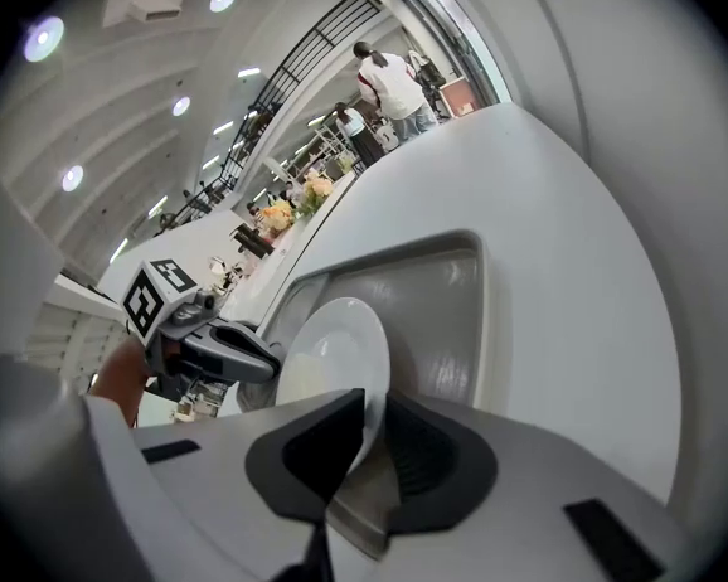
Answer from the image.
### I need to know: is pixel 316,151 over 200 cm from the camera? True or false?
true

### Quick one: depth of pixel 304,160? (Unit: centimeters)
493.8 cm

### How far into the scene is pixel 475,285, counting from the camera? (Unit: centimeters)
12.3 cm

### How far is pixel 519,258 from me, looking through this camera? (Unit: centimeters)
11.6 cm

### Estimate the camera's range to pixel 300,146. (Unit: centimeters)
472.9 cm

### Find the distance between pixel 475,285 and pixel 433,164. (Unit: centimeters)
34.1 cm

